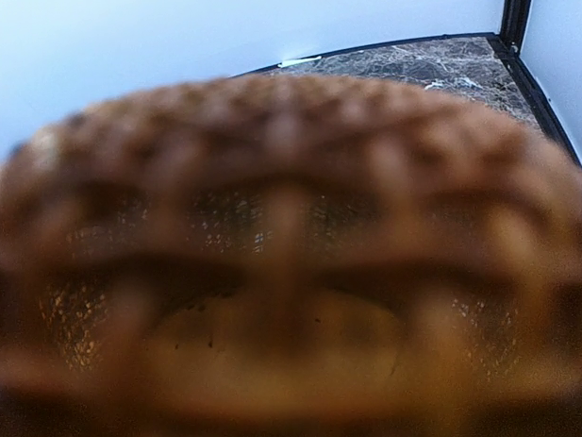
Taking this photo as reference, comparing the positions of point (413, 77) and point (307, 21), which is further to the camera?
point (307, 21)

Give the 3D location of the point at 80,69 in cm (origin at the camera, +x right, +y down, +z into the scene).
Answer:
(-34.6, -24.9, 41.8)

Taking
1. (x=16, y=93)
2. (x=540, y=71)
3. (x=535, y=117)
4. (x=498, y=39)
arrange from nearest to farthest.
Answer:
(x=535, y=117)
(x=540, y=71)
(x=498, y=39)
(x=16, y=93)

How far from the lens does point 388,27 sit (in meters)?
0.397

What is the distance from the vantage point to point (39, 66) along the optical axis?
392 mm

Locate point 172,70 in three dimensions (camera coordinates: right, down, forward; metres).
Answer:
(-0.186, -0.235, 0.452)

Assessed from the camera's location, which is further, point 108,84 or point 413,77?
point 108,84

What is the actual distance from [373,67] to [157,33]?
0.306m

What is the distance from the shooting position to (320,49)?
0.436m

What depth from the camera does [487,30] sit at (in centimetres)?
37.8

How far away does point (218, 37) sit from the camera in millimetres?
408

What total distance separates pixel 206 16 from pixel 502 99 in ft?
1.295

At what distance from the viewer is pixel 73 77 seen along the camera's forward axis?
429 millimetres

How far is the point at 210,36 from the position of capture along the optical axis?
1.326ft

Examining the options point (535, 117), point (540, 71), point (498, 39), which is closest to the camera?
point (535, 117)

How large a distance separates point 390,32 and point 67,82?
1.754 feet

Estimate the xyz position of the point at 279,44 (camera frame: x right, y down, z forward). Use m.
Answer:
(-0.015, -0.253, 0.427)

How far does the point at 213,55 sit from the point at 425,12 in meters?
0.318

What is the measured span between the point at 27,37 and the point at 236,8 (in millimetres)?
344

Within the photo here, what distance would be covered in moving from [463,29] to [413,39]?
0.083 metres

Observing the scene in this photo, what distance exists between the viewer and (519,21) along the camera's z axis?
1.081ft

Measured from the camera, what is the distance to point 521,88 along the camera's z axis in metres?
0.311
